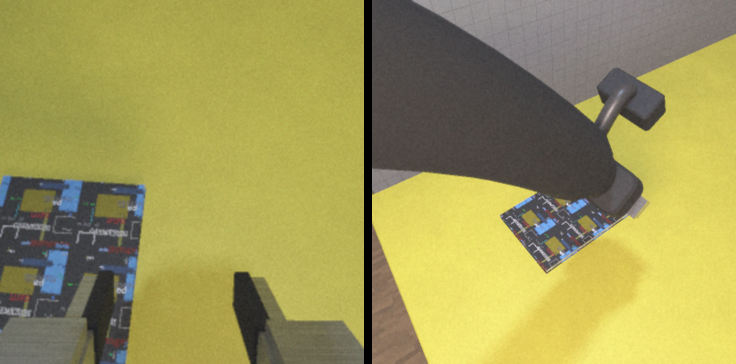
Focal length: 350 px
Question: The book seen at (45, 279) further away than the point at (60, 26)? True or false?
Answer: False

Question: Could you work out the distance between the point at (204, 162) and the book seen at (45, 279), in cm?
Answer: 15.3 cm

Question: The point at (60, 26) is how far from the point at (363, 154), in cm?
Answer: 31.9 cm

Question: What's the distance to the point at (363, 154) from the camera position, in cm?
Answer: 29.8 cm

Question: What is the depth value of the point at (166, 127), in cm?
Answer: 30.7 cm

Question: camera to the point at (204, 162) distance pls
Measure in cm.
Answer: 29.5 cm

